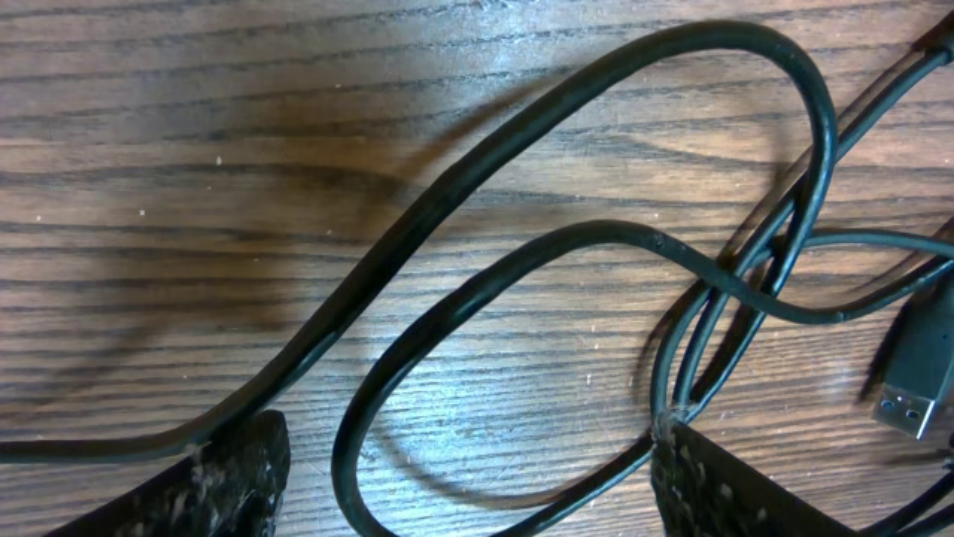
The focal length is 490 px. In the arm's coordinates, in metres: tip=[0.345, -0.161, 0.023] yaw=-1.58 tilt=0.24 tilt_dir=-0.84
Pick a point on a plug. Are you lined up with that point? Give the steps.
Plug: at (918, 367)
Spot straight below the gripper: (452, 365)
Offset right in the picture ≈ 0.137 m
Offset up in the picture ≈ -0.008 m
Picture right, in the arm's axes = (cos(yaw), sin(yaw)) = (cos(-1.58), sin(-1.58)) = (-0.009, -1.000)
Picture up, in the arm's axes = (-sin(yaw), cos(yaw)) = (1.000, -0.009)
Move = offset right × picture right + offset up × picture up = 0.137 × (-0.009, -1.000) + (-0.008) × (1.000, -0.009) = (-0.009, -0.137) m
Target = tip + move = (0.345, -0.161) + (-0.009, -0.137) = (0.336, -0.298) m
Length of the move = √((-0.009)² + (-0.137)²) = 0.137 m
Lined up (within 0.02 m)? 0.137 ≥ 0.02, so no
